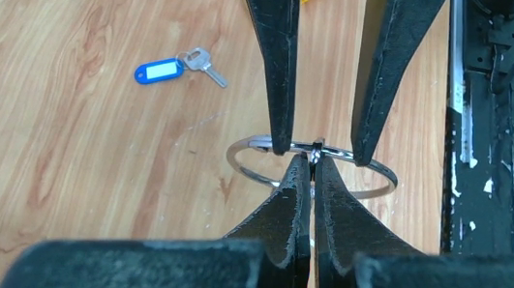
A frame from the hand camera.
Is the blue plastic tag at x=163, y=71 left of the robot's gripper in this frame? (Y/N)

Y

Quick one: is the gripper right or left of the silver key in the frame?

Right

